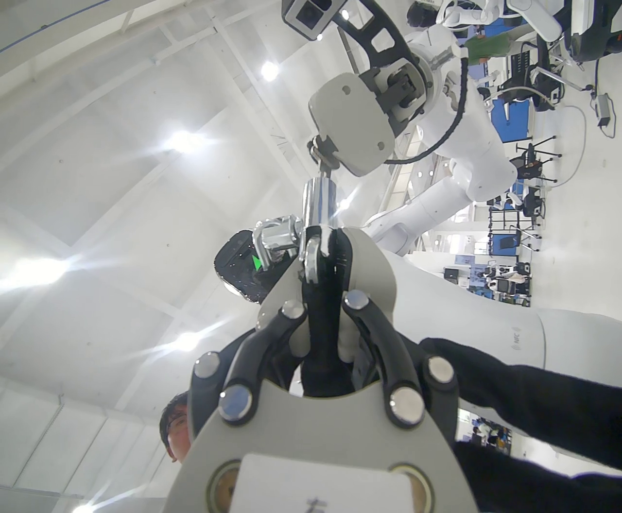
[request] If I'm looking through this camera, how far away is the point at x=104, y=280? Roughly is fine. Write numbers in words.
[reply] Two hundred ninety-four centimetres.
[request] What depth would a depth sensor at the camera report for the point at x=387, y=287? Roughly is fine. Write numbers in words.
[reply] Ten centimetres.
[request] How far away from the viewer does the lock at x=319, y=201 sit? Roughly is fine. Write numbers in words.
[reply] Twelve centimetres.
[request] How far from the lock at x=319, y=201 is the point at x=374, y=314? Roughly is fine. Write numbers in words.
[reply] Six centimetres.
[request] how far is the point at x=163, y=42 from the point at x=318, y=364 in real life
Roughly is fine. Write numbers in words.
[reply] Four hundred forty-two centimetres.
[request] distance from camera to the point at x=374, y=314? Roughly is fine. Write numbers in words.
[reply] Eight centimetres.
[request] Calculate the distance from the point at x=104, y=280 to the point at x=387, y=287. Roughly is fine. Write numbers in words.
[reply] Four hundred eight centimetres.
